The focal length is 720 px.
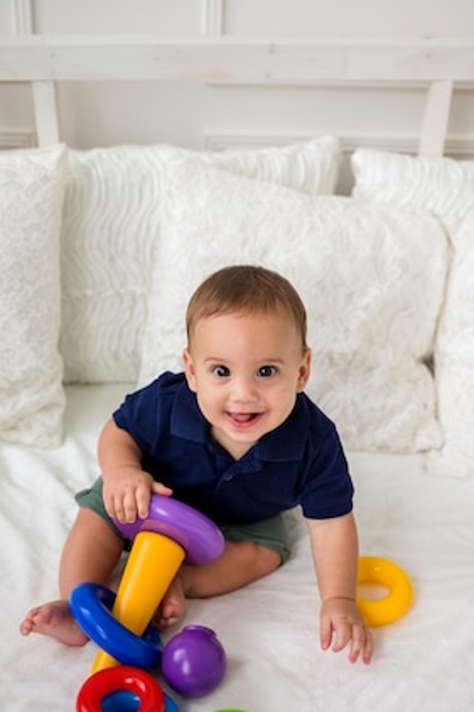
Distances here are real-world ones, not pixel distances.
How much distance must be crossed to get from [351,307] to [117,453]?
536 mm

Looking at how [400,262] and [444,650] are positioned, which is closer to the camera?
[444,650]

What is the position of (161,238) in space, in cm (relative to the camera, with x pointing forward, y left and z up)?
(147, 15, 24)

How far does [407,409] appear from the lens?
4.61 feet

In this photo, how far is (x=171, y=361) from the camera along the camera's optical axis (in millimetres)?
1386

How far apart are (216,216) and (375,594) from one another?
729 mm

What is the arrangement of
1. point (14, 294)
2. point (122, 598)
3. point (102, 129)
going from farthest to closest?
point (102, 129)
point (14, 294)
point (122, 598)

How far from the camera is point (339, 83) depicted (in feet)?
5.40

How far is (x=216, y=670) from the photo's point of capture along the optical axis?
0.91 metres

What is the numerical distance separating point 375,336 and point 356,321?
0.18ft

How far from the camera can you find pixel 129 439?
3.74 ft

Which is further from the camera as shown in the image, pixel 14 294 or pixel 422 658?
pixel 14 294

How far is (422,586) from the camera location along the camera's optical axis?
1.11 m

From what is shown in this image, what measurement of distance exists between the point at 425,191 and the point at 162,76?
59 centimetres

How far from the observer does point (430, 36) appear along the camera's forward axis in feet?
5.37

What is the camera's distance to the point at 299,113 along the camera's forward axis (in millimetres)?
1721

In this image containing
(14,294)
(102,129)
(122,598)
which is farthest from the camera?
(102,129)

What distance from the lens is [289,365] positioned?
0.99m

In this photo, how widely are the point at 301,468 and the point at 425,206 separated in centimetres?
68

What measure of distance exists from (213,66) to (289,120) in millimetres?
284

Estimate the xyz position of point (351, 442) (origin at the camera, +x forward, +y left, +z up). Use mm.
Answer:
(1406, -223, -169)

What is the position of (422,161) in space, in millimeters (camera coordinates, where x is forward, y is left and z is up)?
(1513, -386, 405)
